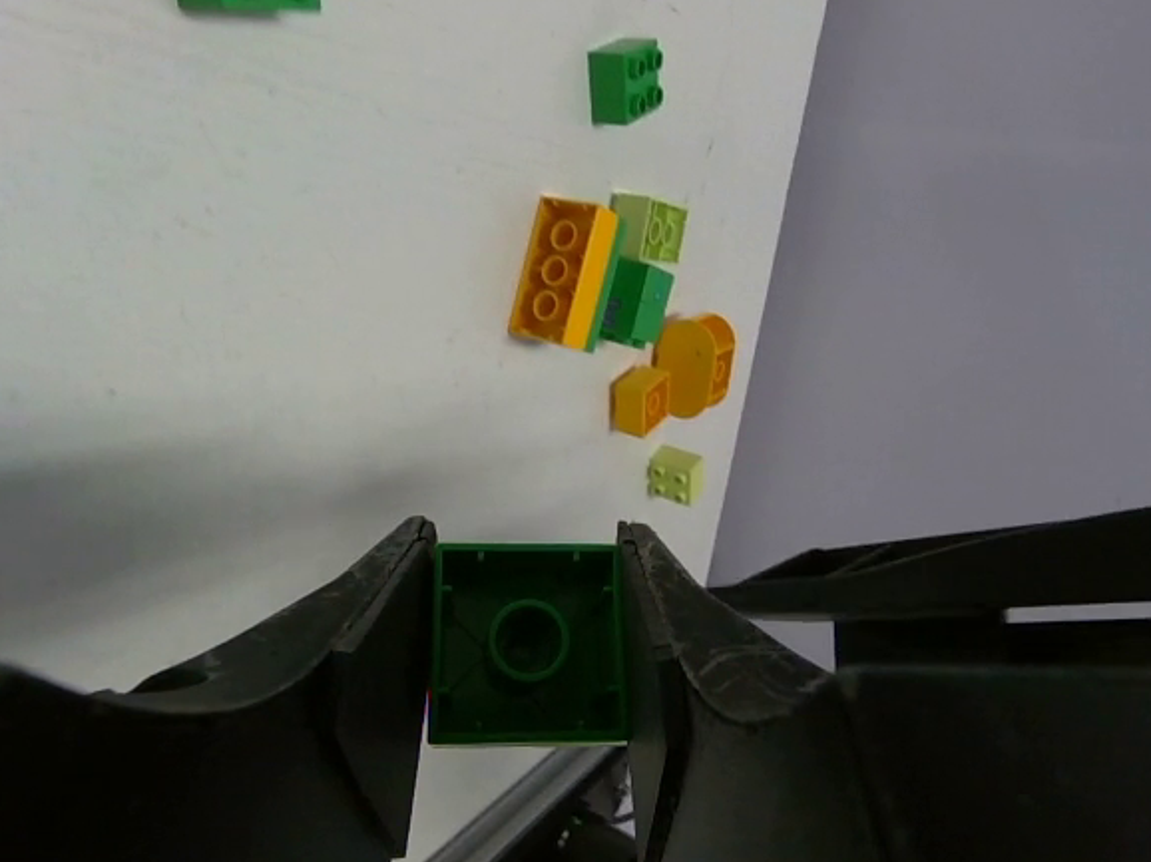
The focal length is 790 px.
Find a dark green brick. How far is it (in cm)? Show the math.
Position in the image: (528, 653)
Endpoints: (527, 544), (527, 743)
Size in pixels = 743 - 544 = 199 px
Actual size ≈ 3.4 cm
Depth = focal length * actual size / size in pixels = 790 * 3.4 / 199 = 13.5 cm
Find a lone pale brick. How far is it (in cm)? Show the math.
Position in the image: (676, 476)
Endpoints: (648, 467), (702, 483)
Size in pixels = sqrt((702 - 648)^2 + (483 - 467)^2) = 56 px
Actual size ≈ 3.8 cm
Depth = focal length * actual size / size in pixels = 790 * 3.8 / 56 = 53.6 cm
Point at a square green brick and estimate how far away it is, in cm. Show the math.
Position in the image: (626, 80)
Endpoints: (625, 38), (625, 124)
Size in pixels = 124 - 38 = 86 px
Actual size ≈ 3.9 cm
Depth = focal length * actual size / size in pixels = 790 * 3.9 / 86 = 35.8 cm
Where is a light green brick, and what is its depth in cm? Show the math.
Position in the image: (650, 227)
Endpoints: (640, 260), (651, 197)
Size in pixels = sqrt((651 - 640)^2 + (260 - 197)^2) = 64 px
Actual size ≈ 3.1 cm
Depth = focal length * actual size / size in pixels = 790 * 3.1 / 64 = 38.3 cm
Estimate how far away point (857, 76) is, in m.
0.635
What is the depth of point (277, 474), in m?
0.273
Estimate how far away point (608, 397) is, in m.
0.463
